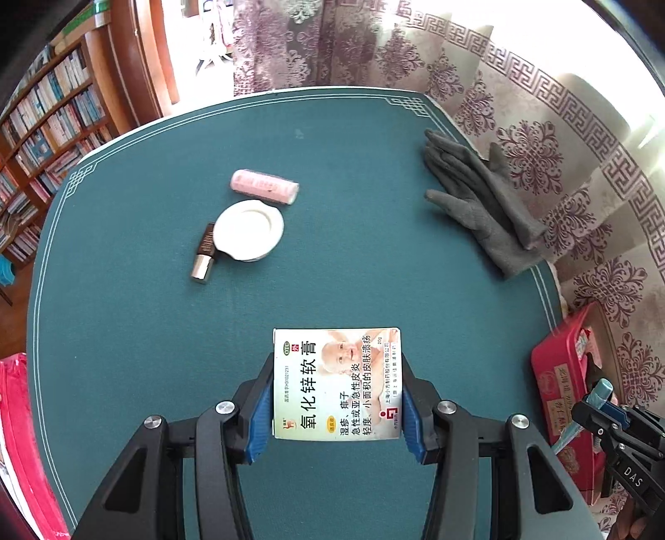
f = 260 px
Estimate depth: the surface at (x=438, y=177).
30.4 cm.
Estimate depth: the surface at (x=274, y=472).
17.2 cm.
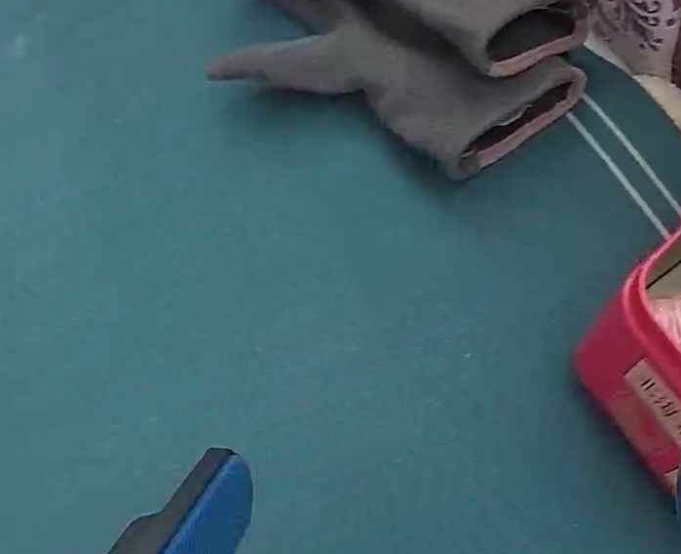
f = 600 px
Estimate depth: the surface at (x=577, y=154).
26.5 cm.
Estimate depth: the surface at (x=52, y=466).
24.9 cm.
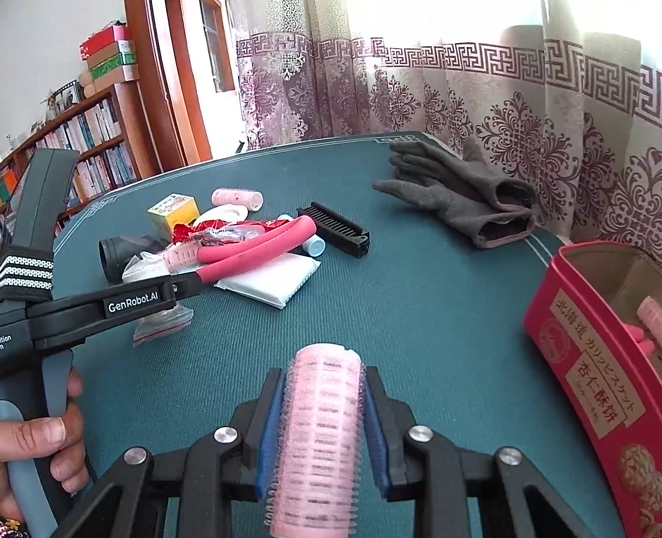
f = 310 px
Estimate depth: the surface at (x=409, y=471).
6.4 cm.
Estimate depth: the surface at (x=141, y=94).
112.9 cm.
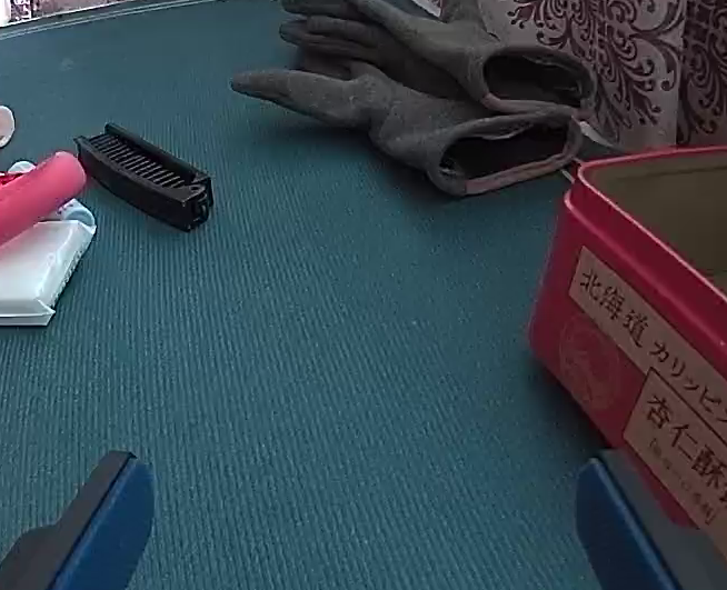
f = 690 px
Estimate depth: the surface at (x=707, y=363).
14.4 cm.
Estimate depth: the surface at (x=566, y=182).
30.9 cm.
